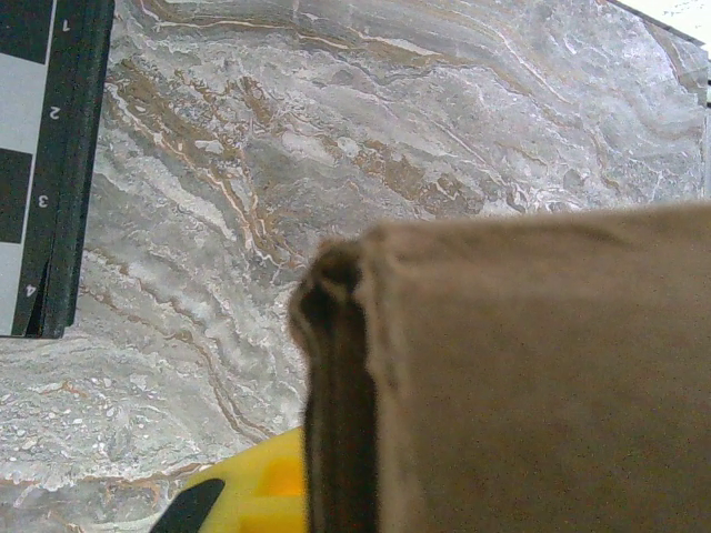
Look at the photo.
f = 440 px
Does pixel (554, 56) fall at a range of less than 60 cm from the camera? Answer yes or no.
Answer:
yes
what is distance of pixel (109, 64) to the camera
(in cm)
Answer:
23.6 cm
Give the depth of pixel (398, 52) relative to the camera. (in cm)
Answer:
32.2 cm
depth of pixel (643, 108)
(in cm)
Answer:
47.1 cm
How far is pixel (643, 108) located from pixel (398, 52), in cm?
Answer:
31.8 cm
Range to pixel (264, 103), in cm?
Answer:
27.7 cm
